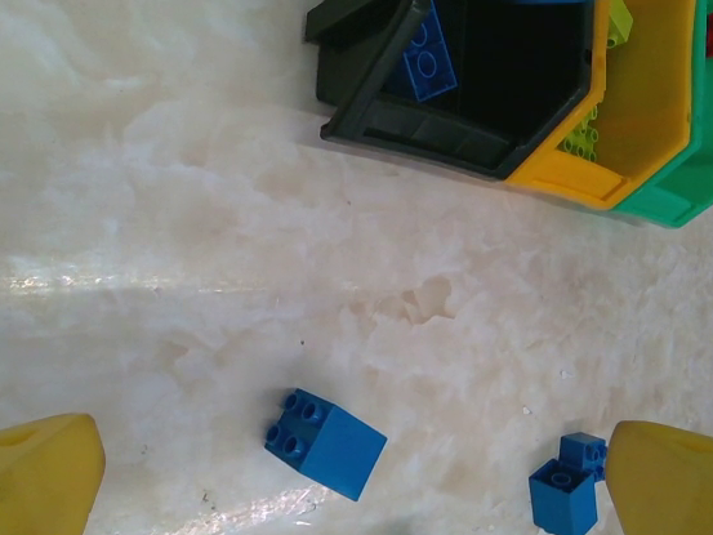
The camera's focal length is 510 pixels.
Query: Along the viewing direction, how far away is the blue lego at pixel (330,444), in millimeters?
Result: 221
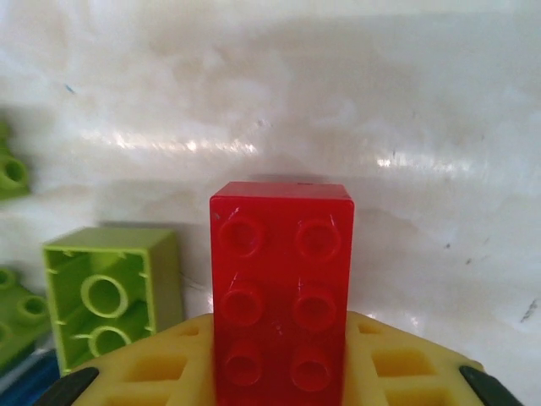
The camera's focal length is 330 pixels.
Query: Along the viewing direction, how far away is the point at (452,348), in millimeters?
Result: 108
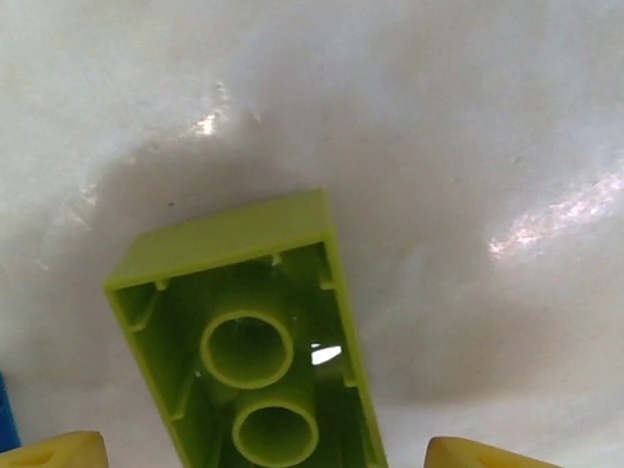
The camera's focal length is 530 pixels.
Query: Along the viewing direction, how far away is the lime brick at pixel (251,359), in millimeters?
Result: 80
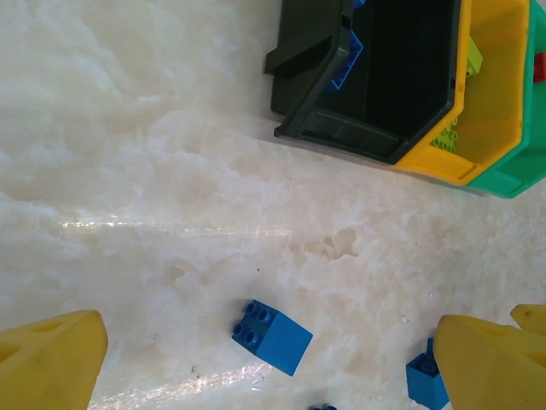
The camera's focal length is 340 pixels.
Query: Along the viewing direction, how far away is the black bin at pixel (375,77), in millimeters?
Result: 297
